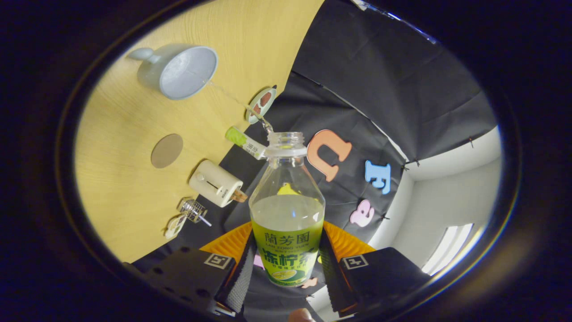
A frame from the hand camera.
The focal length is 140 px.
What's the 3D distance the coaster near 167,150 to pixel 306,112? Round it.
Straight line: 32 inches.

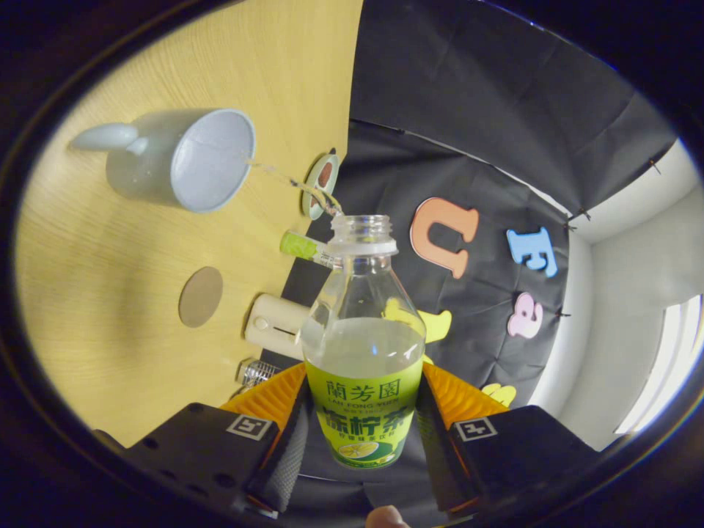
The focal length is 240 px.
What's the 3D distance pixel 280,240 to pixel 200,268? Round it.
Straight line: 12 inches.

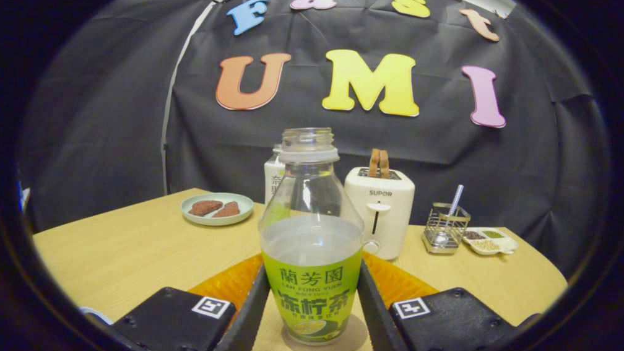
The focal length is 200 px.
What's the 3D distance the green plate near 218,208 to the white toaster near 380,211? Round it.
Straight line: 16 inches.

